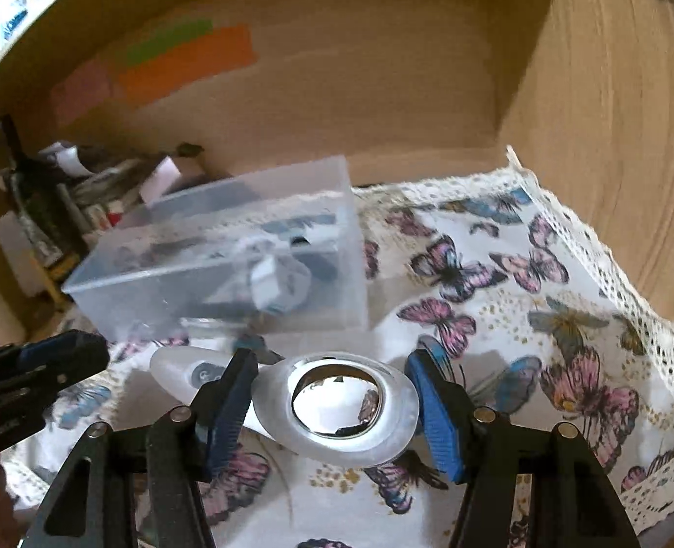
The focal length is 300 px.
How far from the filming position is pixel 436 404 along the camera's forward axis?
0.082 metres

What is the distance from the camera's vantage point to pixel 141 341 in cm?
22.4

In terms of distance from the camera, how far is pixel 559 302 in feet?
0.617

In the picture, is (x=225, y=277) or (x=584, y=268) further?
(x=584, y=268)

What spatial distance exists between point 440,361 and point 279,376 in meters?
0.112

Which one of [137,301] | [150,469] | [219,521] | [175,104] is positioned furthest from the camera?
[175,104]

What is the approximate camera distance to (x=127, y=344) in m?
0.224

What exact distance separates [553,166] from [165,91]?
0.497 meters

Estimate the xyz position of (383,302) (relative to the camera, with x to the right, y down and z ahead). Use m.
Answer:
(0.035, 0.021, 0.224)

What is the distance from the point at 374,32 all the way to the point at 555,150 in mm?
256

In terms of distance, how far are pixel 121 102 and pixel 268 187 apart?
0.303 meters

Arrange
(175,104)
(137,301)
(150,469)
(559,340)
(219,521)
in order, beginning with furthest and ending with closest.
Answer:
(175,104)
(137,301)
(559,340)
(219,521)
(150,469)

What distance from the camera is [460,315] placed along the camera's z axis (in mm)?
204

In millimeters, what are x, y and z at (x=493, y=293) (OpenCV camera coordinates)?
(123, 14, 213)

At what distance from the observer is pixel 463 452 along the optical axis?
62mm

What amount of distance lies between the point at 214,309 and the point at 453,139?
376 mm

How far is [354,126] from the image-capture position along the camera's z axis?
1.223ft

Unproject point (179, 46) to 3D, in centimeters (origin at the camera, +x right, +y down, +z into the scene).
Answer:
(-21.1, -31.2, 28.1)

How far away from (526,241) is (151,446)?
1.044ft

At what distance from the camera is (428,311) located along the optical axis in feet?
0.690

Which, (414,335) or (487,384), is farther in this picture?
(414,335)

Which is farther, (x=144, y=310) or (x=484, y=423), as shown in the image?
(x=144, y=310)

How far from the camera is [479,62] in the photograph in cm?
30.0
